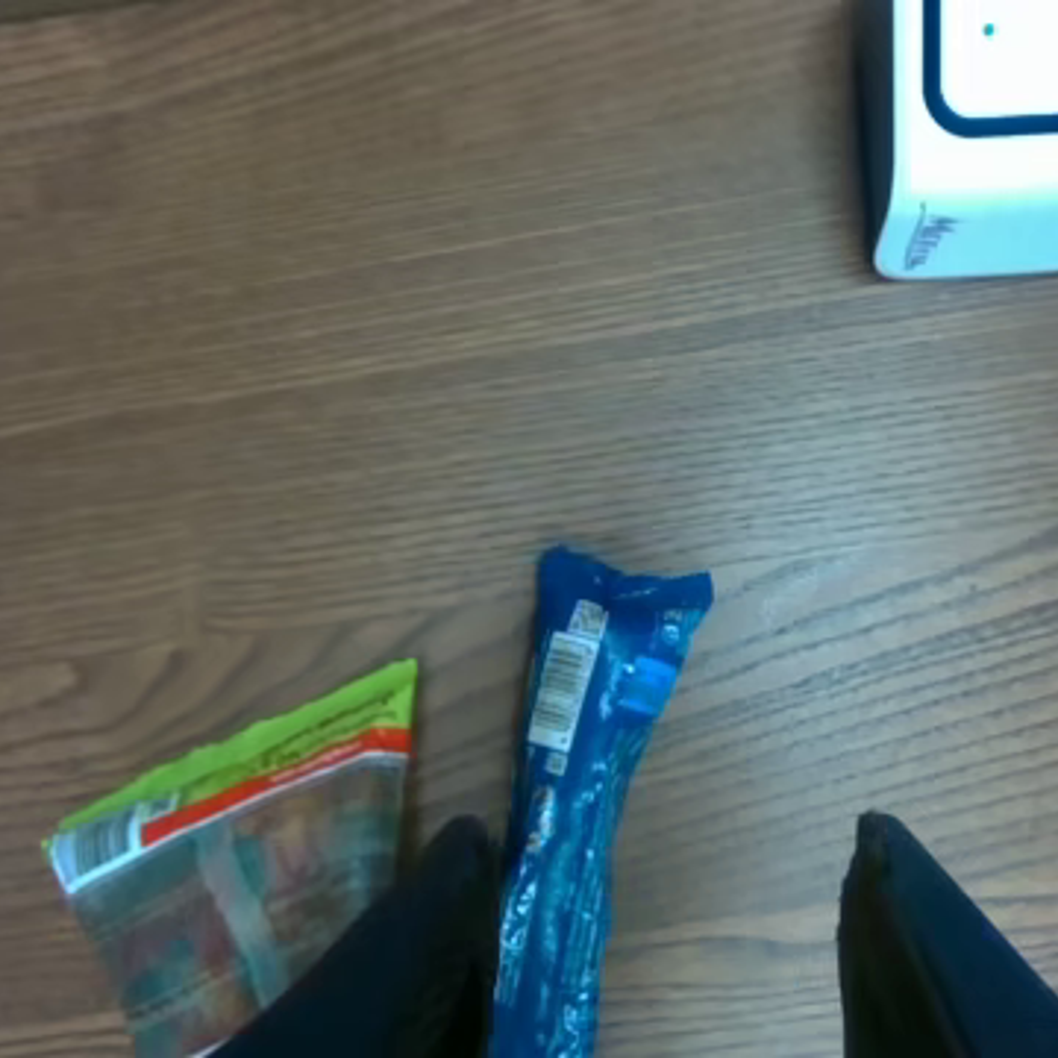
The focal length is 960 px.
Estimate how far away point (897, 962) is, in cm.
6.6
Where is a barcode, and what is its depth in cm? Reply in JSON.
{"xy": [571, 650], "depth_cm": 30.8}
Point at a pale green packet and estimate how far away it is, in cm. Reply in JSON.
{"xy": [224, 865], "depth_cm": 29.8}
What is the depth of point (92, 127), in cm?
37.1
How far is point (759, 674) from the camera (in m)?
0.340
